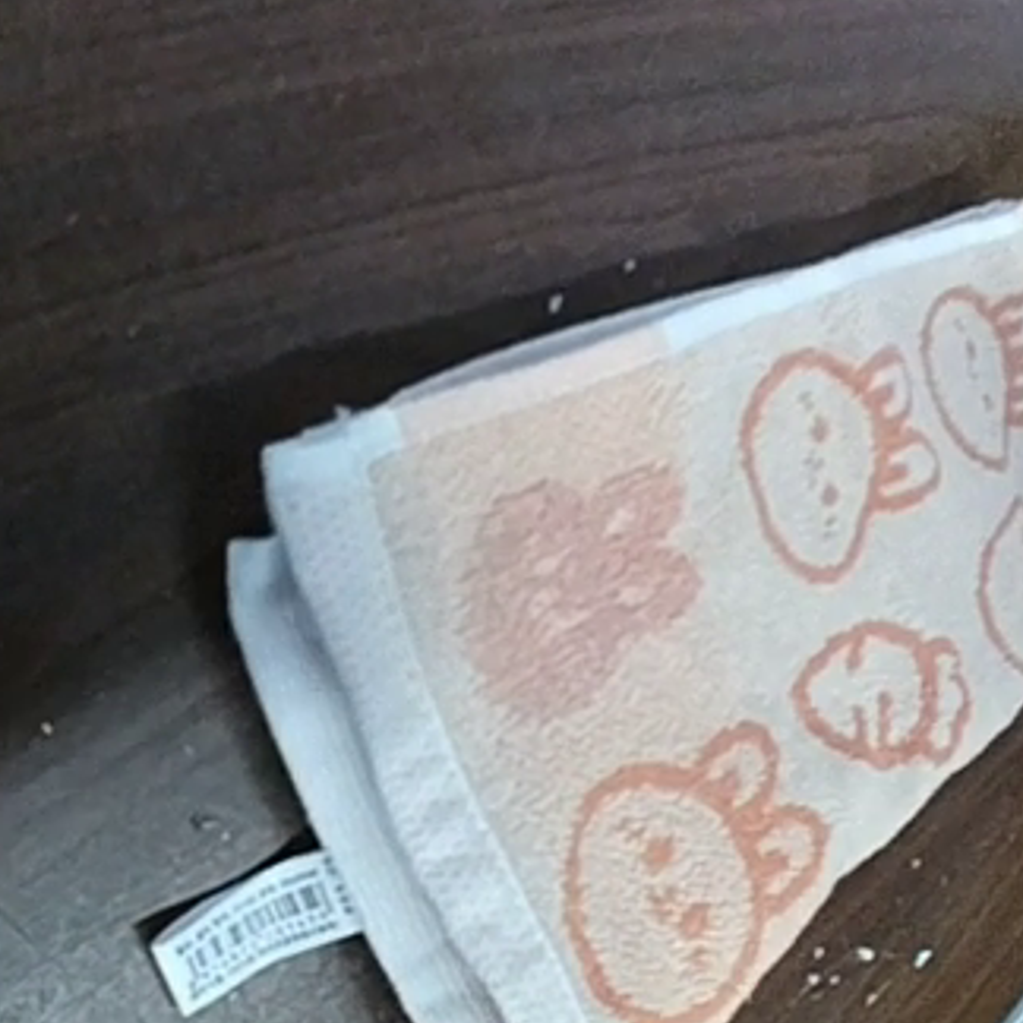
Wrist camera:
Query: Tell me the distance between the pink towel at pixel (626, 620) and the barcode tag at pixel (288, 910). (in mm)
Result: The distance is about 76mm.
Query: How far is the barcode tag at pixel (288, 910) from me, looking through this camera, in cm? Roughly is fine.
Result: I'd estimate 17cm.
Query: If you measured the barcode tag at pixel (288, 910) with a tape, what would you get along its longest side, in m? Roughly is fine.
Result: Around 0.03m long.
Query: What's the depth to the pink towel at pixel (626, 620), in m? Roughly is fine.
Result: Maybe 0.18m.
